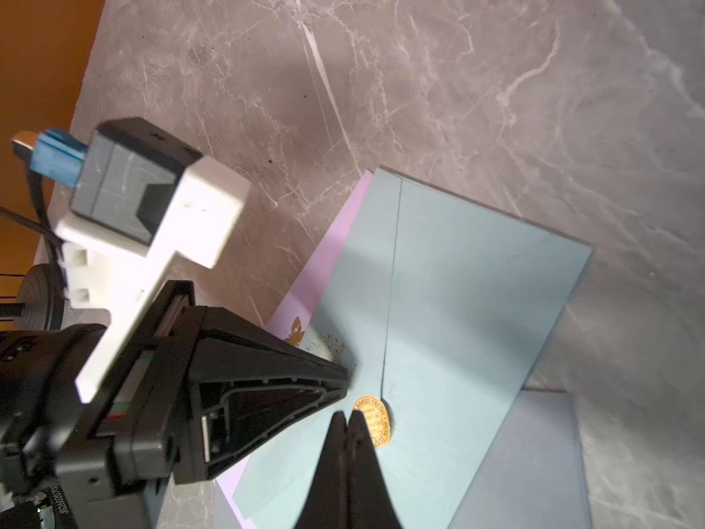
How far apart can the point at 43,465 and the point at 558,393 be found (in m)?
0.21

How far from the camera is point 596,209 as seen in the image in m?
0.13

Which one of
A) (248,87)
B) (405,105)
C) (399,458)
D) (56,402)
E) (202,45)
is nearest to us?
(56,402)

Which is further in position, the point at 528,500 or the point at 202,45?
the point at 202,45

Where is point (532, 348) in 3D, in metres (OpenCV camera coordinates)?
(0.081, 0.035, 0.136)

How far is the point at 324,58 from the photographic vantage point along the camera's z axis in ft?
0.68

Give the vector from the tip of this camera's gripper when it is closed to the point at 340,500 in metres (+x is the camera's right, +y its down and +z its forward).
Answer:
(-0.002, -0.003, -0.033)

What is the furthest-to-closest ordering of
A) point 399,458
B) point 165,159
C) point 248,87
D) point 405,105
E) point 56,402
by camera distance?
point 248,87, point 405,105, point 399,458, point 56,402, point 165,159

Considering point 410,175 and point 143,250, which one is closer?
point 143,250

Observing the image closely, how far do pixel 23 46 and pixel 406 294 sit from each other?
1.939 feet

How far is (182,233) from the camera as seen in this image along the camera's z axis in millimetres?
101

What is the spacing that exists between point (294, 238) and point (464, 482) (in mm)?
159

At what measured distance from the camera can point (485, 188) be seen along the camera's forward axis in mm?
152

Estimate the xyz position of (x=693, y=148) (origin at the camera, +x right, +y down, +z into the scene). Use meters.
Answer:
(0.135, -0.043, 0.118)

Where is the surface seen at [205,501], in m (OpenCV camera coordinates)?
(-0.107, 0.161, 0.218)

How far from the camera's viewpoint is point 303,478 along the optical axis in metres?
0.18

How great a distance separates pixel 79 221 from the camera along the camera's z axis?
9.4 cm

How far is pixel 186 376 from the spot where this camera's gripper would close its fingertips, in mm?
70

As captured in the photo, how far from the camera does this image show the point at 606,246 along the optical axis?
0.13m

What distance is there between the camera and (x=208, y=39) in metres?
0.28

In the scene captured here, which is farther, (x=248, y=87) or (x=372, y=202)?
(x=248, y=87)

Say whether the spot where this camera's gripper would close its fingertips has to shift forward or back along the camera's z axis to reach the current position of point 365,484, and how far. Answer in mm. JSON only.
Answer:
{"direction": "back", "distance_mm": 30}

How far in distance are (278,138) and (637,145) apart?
206 millimetres

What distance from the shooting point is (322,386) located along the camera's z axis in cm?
15.8

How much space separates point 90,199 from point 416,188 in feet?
0.47

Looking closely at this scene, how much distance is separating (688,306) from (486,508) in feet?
0.37

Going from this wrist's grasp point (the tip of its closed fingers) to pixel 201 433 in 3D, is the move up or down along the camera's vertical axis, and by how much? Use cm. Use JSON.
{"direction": "down", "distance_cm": 2.1}
